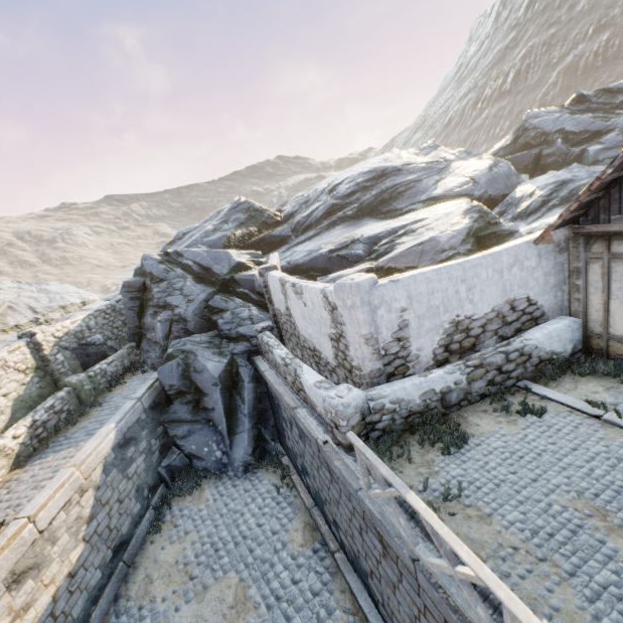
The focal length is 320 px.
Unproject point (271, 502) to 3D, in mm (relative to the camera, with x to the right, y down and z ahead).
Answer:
(-1241, 5859, 9931)

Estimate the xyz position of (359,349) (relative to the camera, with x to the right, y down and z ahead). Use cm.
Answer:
(100, 78, 669)

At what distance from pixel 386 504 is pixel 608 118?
2495 cm

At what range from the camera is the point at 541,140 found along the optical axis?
2068 cm

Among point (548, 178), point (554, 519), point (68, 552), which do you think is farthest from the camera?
point (548, 178)

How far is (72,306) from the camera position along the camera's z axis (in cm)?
1850

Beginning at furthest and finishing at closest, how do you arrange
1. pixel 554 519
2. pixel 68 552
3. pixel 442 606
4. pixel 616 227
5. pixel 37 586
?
pixel 68 552 > pixel 37 586 > pixel 616 227 > pixel 554 519 > pixel 442 606

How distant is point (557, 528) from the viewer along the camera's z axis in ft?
14.2

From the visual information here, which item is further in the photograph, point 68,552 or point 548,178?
point 548,178

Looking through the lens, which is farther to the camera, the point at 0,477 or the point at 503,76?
the point at 503,76

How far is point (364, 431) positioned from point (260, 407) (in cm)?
658

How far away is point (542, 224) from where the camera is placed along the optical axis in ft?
45.1

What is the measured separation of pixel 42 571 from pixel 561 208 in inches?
830

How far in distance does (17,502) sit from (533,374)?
12.4 metres

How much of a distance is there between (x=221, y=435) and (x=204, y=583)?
4420mm

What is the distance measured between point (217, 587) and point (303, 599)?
7.42ft

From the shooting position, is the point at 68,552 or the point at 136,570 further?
the point at 136,570

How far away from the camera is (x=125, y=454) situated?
10.0m

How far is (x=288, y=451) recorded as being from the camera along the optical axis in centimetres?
1083

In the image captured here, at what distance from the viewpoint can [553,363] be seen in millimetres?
7323

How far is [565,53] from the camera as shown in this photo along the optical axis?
2733 inches

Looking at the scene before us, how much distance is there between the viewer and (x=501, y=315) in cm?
727

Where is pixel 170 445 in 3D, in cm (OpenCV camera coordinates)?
(-546, 517, 1246)
